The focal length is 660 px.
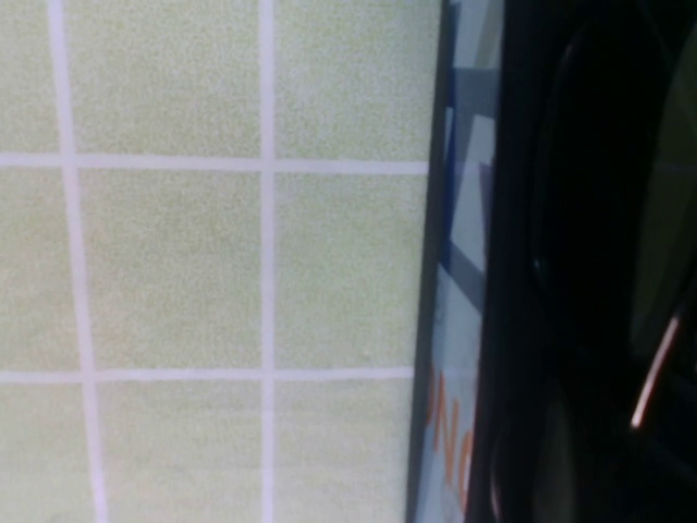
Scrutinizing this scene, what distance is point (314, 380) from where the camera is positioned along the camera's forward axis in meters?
0.149

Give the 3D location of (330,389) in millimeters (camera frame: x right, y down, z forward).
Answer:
(-4, 26, 150)

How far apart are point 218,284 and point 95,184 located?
3.1 cm

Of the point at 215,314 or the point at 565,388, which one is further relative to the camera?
the point at 215,314

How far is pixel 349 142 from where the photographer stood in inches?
5.23

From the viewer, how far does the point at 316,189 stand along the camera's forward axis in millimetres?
135

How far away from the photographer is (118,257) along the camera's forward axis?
137 millimetres

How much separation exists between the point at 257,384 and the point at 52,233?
53 mm

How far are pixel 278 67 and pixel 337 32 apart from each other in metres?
0.013

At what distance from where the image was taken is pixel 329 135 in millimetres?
132

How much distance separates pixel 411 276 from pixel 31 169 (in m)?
0.079

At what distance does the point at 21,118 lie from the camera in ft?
0.417

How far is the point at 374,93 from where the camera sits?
5.13 inches

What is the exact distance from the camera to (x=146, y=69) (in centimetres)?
12.6

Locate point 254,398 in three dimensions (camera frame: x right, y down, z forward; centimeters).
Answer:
(-2.1, 2.8, 14.9)

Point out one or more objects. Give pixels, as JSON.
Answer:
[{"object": "dark lens", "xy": [594, 217]}]
